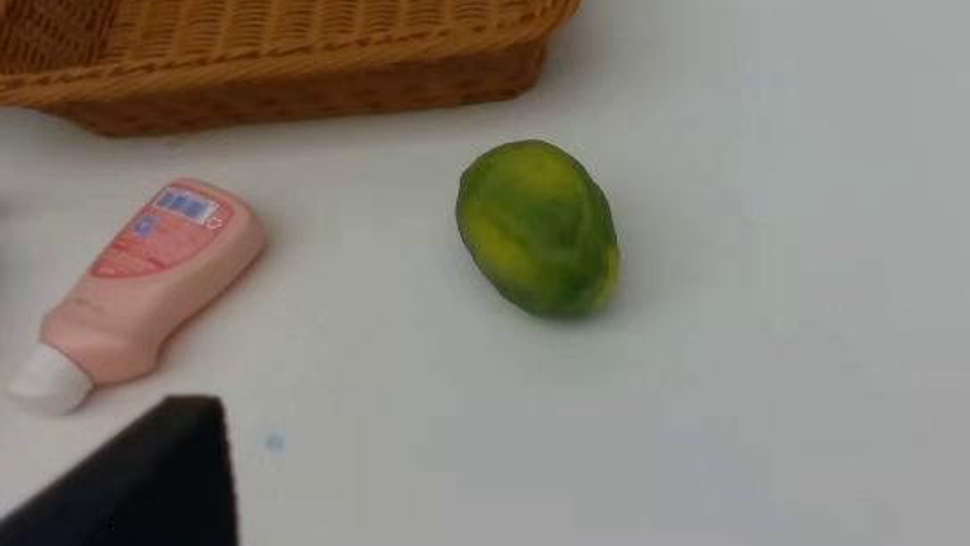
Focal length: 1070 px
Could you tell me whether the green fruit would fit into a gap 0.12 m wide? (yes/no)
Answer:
yes
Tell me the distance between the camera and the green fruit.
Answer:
~0.423 m
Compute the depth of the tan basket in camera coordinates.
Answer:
~0.521 m
